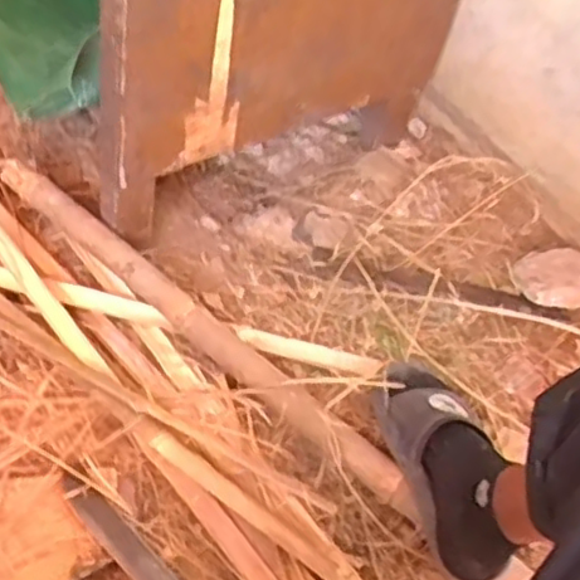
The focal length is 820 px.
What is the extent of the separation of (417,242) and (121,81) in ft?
1.65

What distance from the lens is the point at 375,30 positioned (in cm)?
109.5

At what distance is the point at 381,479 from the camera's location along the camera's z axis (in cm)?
88.3

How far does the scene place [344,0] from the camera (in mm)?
1012

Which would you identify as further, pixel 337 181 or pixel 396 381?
pixel 337 181

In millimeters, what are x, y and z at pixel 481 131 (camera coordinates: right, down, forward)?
(289, -240, 1272)

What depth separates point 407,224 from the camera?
1.24 meters

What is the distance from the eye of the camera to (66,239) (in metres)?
1.05

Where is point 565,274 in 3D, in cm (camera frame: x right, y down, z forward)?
(36.6, -2.0, 112.2)

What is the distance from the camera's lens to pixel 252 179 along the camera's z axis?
1291 mm

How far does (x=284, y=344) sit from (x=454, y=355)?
21.4 cm

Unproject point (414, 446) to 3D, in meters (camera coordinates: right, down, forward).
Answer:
(0.130, 0.164, 0.866)

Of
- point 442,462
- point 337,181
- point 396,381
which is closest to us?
point 442,462

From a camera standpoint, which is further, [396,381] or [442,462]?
[396,381]

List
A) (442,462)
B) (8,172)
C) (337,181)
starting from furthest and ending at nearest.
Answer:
(337,181) → (8,172) → (442,462)

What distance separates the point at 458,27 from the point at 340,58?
26.4 cm

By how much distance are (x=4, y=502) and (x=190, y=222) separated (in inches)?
19.18

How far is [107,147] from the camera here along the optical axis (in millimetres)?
949

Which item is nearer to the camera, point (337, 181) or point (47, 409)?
point (47, 409)

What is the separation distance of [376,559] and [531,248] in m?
0.55

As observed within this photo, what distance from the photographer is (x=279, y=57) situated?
99.6 centimetres

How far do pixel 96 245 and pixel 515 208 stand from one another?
62.9cm

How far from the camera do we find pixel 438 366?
3.313 ft
